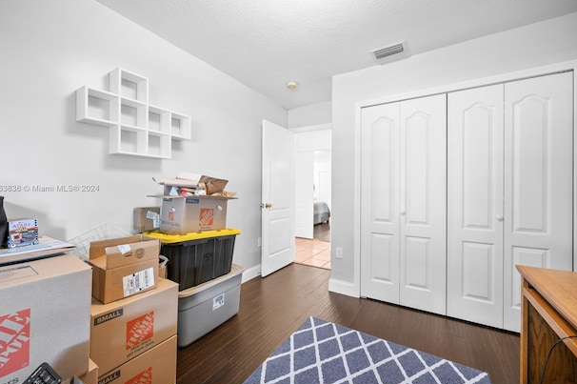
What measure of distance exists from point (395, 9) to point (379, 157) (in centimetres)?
127

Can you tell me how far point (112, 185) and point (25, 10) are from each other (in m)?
1.12

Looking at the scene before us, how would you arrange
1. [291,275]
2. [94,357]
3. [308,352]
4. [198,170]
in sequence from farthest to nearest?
[291,275]
[198,170]
[308,352]
[94,357]

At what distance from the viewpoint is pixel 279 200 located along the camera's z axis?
3582mm

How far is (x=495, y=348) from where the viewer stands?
6.25 feet

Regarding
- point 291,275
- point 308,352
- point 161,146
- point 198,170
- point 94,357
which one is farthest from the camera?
point 291,275

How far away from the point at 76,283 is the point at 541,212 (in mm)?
2962

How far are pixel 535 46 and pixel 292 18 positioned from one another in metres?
1.93

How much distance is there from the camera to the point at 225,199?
2.15 m

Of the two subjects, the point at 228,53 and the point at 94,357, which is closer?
the point at 94,357

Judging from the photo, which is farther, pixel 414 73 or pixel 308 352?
pixel 414 73

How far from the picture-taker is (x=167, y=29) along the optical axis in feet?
6.67

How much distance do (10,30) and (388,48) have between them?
8.87 feet

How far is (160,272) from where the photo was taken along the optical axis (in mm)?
1658

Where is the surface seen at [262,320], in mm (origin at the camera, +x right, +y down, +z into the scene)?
(-234, 1129, 2225)

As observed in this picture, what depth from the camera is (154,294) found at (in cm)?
140

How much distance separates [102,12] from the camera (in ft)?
5.76

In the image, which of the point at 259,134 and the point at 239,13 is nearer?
the point at 239,13

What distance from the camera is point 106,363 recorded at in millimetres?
1188

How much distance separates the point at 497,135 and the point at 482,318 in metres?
1.56

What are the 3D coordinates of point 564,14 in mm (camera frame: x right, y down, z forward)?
(2069, -1333, 1934)

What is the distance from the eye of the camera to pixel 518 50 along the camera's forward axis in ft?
6.84

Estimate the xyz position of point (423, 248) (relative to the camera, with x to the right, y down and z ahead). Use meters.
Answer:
(1.29, 0.54, 2.46)
